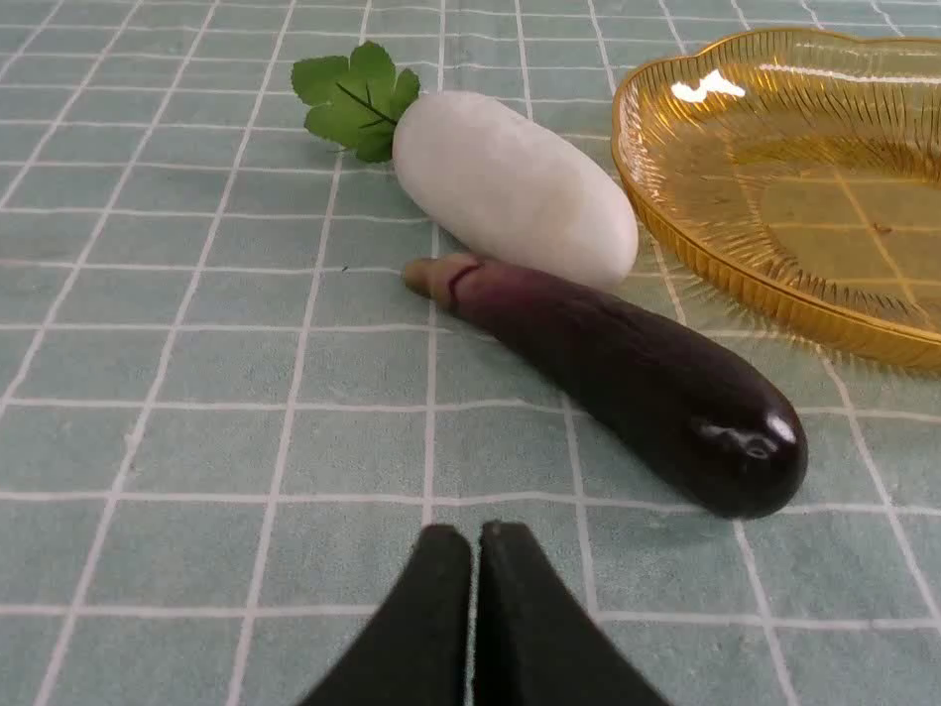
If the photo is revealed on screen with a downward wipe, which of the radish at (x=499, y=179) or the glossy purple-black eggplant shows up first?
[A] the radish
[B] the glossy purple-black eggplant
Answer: A
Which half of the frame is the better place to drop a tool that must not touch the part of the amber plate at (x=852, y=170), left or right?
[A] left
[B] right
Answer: A
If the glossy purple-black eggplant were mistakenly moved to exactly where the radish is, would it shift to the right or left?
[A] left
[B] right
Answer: A
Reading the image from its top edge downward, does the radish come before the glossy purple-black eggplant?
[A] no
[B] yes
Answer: B
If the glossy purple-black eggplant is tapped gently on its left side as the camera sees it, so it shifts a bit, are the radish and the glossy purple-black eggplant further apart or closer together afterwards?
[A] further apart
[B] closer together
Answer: A
